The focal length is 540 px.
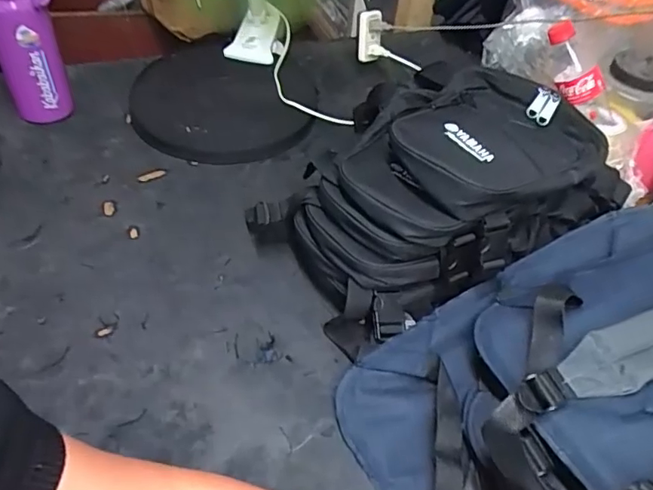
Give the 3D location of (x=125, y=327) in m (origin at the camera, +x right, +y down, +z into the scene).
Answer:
(-0.208, 0.085, 0.555)

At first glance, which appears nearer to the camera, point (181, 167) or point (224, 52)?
point (181, 167)

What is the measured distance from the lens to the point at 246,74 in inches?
34.73

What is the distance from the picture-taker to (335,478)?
46.6 centimetres

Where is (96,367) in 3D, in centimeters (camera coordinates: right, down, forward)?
(-22.3, 11.8, 51.9)

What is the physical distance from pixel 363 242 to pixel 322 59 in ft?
1.812

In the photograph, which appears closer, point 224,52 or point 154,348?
point 154,348

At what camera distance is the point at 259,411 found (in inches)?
19.82

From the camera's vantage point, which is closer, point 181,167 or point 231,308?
point 231,308

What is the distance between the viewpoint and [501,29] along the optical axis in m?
0.816

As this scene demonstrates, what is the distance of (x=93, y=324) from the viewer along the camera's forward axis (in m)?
0.554

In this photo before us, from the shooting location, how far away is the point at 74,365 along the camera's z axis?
519mm

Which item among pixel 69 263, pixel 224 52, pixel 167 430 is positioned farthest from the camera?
pixel 224 52

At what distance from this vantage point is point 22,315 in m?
0.555

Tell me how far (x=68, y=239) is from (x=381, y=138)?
0.385 m

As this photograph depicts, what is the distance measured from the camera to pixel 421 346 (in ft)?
1.727

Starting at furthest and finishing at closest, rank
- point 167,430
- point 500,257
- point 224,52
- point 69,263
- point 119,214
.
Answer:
point 224,52
point 119,214
point 69,263
point 500,257
point 167,430

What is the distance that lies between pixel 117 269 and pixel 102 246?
1.72 inches

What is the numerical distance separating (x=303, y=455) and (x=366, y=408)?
0.233ft

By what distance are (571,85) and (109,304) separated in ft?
2.065

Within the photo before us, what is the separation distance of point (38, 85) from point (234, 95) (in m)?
0.270

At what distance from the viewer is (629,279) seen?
0.525 m

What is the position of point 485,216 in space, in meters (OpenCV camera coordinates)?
(0.153, -0.027, 0.519)
